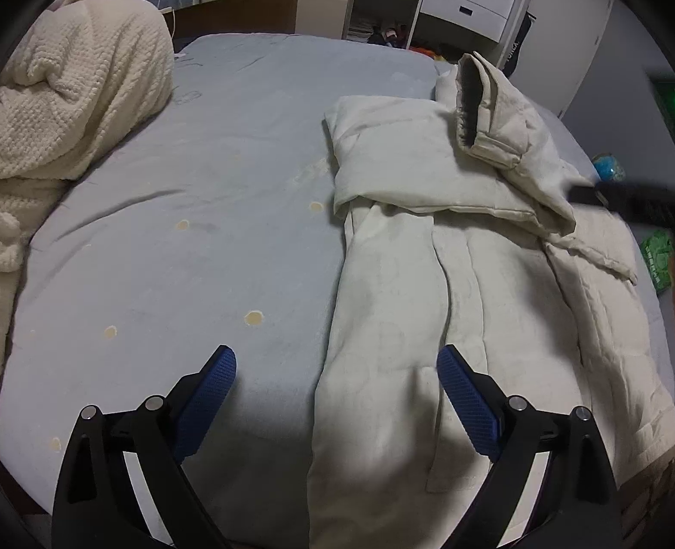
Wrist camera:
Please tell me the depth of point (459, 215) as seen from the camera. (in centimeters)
That's 21.9 centimeters.
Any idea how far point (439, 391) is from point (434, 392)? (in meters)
Straight line: 0.003 meters.
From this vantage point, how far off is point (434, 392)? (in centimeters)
I'd say 12.6 centimeters.
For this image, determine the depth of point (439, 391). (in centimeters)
Roughly 12.5 centimeters from the viewpoint.
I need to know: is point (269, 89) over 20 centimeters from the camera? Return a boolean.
true
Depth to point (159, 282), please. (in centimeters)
I'd estimate 17.7 centimeters.
